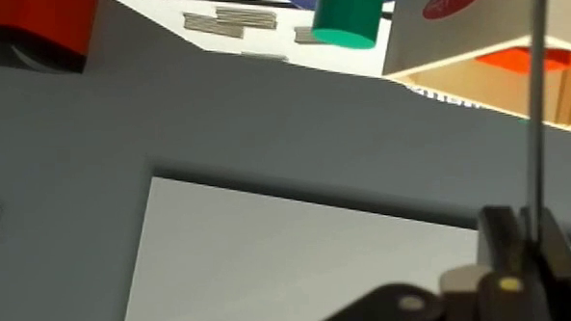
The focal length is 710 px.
the point at (60, 64) distance from lens:
2.17 m
the point at (11, 280) distance to camera:
2.33 m
camera-to-point at (342, 194) distance:
1.96 m
3D distance between the point at (372, 255) and the point at (220, 128):
0.58 m
